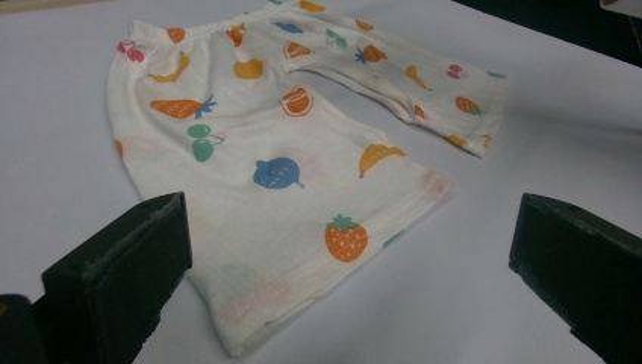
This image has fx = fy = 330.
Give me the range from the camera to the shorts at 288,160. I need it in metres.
0.212 m

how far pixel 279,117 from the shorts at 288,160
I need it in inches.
1.6 in

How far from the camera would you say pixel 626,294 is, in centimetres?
6.1 cm

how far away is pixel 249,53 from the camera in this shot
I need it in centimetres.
29.0 cm

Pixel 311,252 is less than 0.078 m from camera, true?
no

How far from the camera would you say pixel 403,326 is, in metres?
0.151 m

